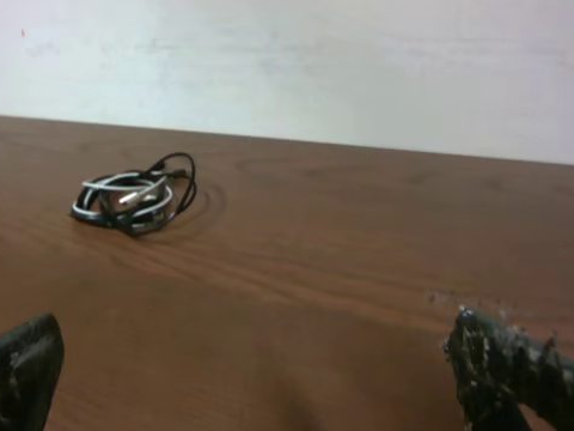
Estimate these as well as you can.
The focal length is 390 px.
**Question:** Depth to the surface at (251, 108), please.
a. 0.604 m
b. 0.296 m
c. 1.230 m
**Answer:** a

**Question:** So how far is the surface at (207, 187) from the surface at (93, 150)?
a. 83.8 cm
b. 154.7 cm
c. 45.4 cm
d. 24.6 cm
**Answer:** d

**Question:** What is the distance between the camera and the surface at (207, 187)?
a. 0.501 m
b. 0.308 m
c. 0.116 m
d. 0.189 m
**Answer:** a

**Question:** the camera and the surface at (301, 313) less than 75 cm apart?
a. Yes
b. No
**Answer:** a

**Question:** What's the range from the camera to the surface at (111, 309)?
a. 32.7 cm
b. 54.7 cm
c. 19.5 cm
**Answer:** a

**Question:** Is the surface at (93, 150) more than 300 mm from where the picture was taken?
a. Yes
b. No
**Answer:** a

